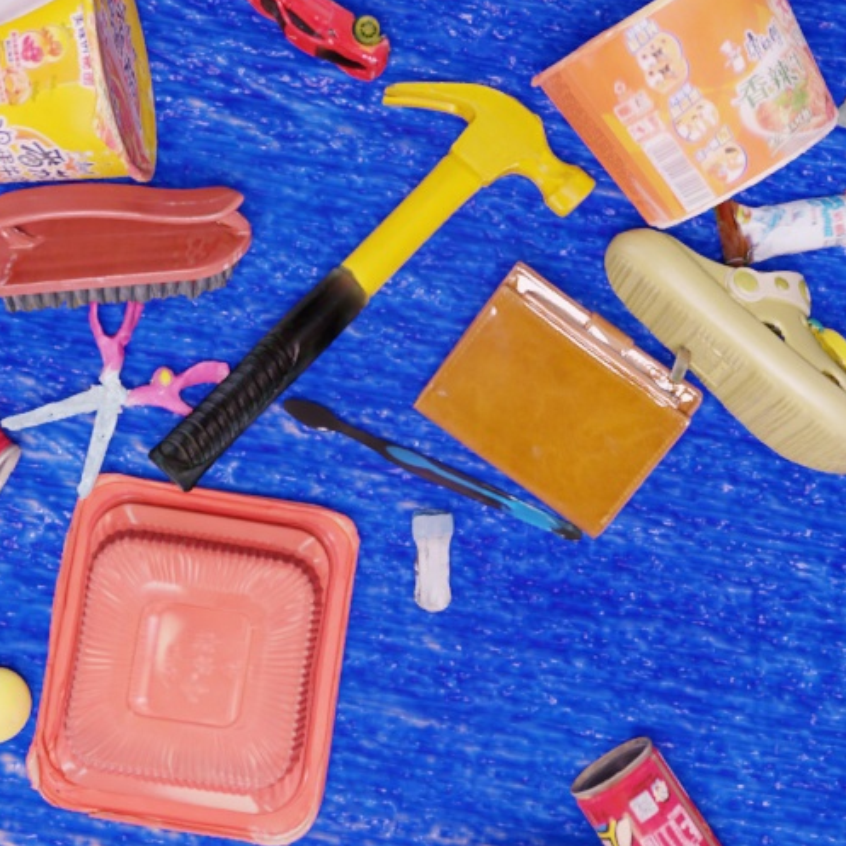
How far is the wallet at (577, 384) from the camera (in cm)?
88.2
